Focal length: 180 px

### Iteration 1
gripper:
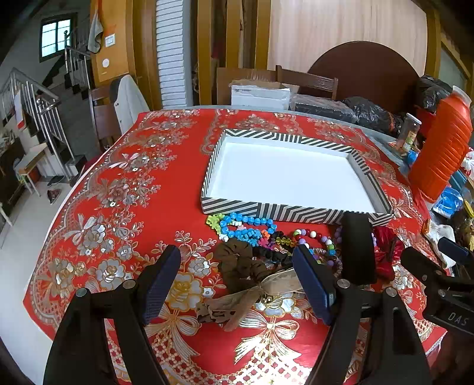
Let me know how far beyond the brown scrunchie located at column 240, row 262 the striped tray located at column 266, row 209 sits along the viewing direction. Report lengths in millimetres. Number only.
55

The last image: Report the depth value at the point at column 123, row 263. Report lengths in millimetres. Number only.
202


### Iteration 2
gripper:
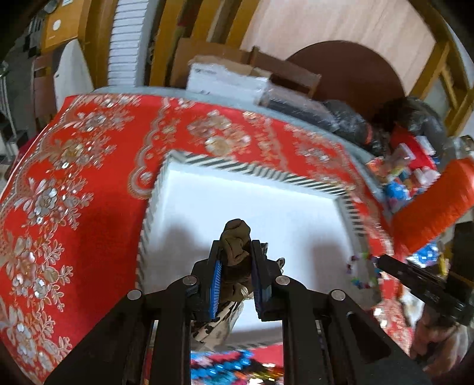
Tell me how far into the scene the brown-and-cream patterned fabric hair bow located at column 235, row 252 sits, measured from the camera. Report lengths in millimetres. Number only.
110


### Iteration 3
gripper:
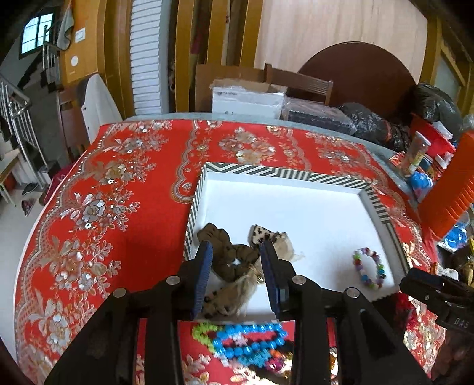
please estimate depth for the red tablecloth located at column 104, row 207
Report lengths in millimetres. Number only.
243

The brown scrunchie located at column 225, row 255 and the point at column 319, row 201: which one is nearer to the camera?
brown scrunchie located at column 225, row 255

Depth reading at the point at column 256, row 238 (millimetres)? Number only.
228


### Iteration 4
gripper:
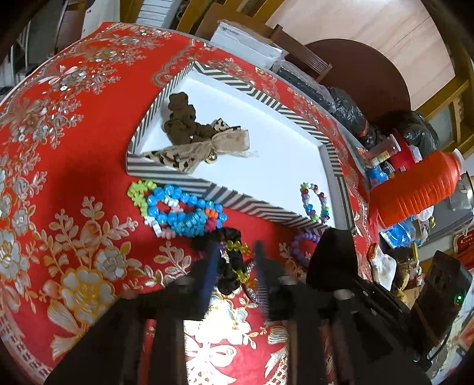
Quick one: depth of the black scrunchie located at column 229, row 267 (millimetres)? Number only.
147

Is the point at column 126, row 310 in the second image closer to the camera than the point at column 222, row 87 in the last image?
yes


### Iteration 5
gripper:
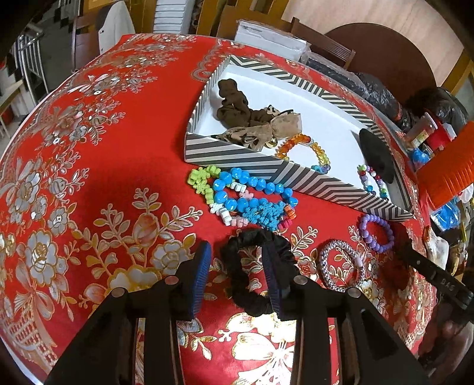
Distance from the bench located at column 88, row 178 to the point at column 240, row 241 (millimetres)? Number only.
146

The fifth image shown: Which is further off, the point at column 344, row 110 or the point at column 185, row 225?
point at column 344, row 110

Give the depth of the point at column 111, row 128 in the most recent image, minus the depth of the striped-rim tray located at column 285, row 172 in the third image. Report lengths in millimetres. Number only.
-143


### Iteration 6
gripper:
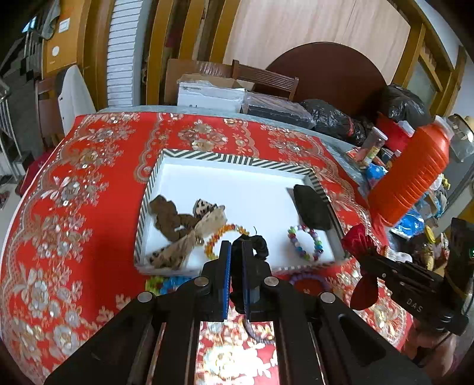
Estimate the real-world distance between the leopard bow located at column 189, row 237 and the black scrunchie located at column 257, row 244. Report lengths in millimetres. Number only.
134

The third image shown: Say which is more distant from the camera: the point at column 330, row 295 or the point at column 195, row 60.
point at column 195, row 60

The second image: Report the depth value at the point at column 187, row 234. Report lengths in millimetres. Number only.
203

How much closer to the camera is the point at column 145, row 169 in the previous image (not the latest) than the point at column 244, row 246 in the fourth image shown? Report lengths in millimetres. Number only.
32

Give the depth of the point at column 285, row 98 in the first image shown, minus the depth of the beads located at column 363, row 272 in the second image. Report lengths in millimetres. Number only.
435

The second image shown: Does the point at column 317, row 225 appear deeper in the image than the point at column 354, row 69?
no

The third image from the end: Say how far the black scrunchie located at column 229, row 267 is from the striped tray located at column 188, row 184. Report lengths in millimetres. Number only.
79

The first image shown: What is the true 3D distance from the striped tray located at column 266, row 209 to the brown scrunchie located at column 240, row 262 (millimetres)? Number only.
86

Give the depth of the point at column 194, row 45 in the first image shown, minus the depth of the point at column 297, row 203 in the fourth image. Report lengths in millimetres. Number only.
639

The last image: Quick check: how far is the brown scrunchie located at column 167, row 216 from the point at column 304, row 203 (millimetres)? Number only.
242

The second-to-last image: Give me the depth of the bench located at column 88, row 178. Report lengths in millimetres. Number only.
125

